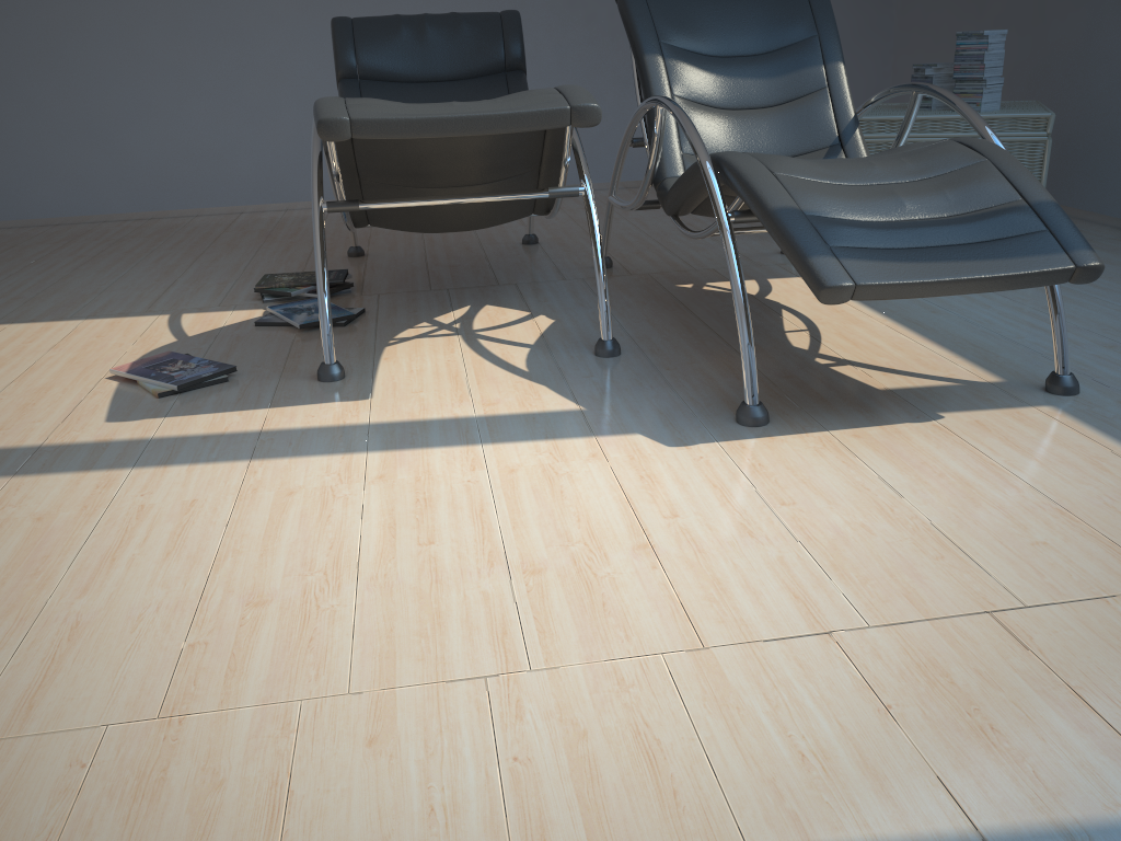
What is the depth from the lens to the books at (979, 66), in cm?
376.4
